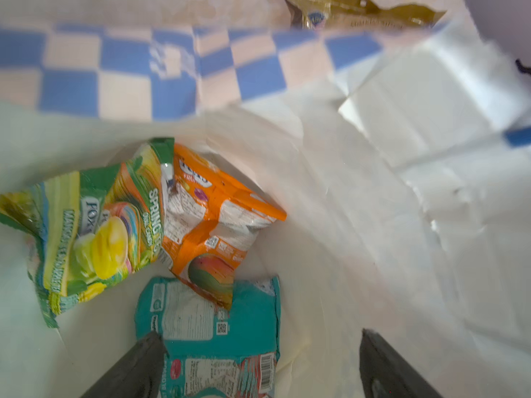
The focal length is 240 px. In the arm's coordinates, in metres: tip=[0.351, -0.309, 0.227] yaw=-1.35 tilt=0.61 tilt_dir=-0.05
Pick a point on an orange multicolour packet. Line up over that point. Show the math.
Orange multicolour packet: at (217, 215)
Spot straight below the gripper: (229, 279)
Gap right in the image ≈ -0.013 m
Gap up in the image ≈ 0.063 m
Image right, in the arm's axes = (cos(yaw), sin(yaw)) = (cos(-1.35), sin(-1.35)) = (0.219, -0.976)
Image up, in the arm's axes = (-sin(yaw), cos(yaw)) = (0.976, 0.219)
Move = gap right × image right + gap up × image up = -0.013 × (0.219, -0.976) + 0.063 × (0.976, 0.219) = (0.059, 0.026) m
New position = tip + move = (0.351, -0.309) + (0.059, 0.026) = (0.410, -0.283) m
Distance to move = √(0.059² + 0.026²) = 0.064 m
Lined up before moving (within 0.02 m)? 0.064 ≥ 0.02, so no
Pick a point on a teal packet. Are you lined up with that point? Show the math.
Teal packet: at (222, 346)
Spot straight below the gripper: (229, 279)
Gap right in the image ≈ -0.006 m
Gap up in the image ≈ -0.066 m
Image right, in the arm's axes = (cos(yaw), sin(yaw)) = (cos(-1.35), sin(-1.35)) = (0.219, -0.976)
Image up, in the arm's axes = (-sin(yaw), cos(yaw)) = (0.976, 0.219)
Move = gap right × image right + gap up × image up = -0.006 × (0.219, -0.976) + (-0.066) × (0.976, 0.219) = (-0.066, -0.009) m
New position = tip + move = (0.351, -0.309) + (-0.066, -0.009) = (0.285, -0.318) m
Distance to move = √((-0.066)² + (-0.009)²) = 0.067 m
Lined up (within 0.02 m)? 0.067 ≥ 0.02, so no
